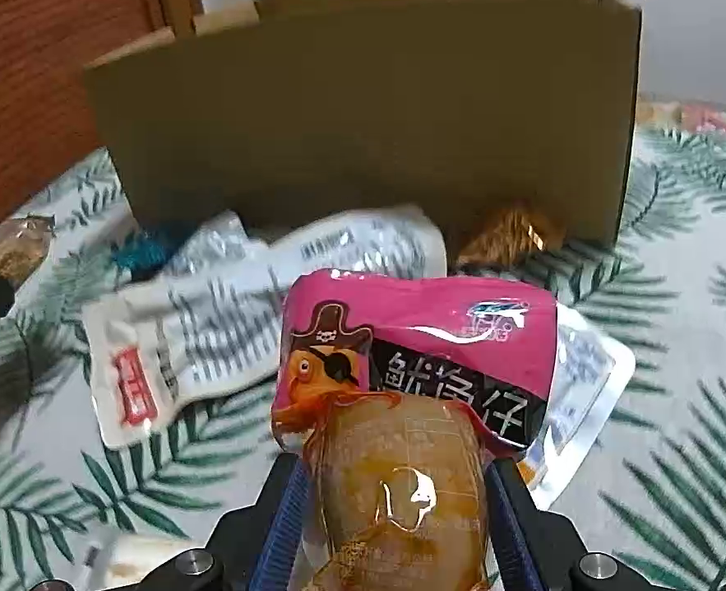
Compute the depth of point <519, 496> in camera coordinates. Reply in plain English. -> Along the camera's viewing axis, point <519, 496> is 9.2 cm out.
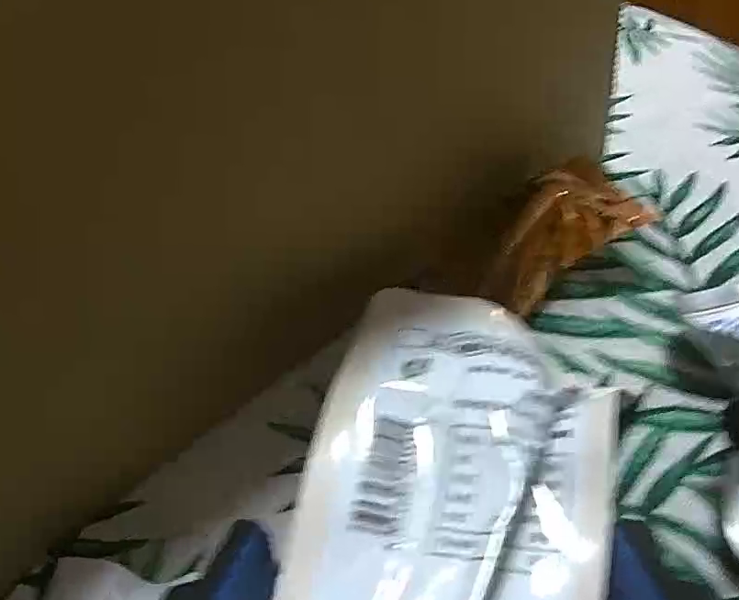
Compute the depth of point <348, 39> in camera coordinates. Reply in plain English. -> Along the camera's viewing axis, point <348, 39> is 10.3 cm out.
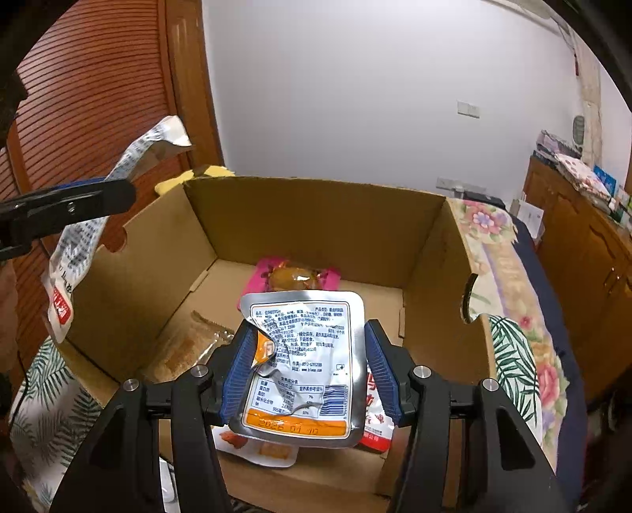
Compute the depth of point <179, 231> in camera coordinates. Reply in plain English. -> Along the camera's viewing axis, point <179, 231> is 27.1 cm out.
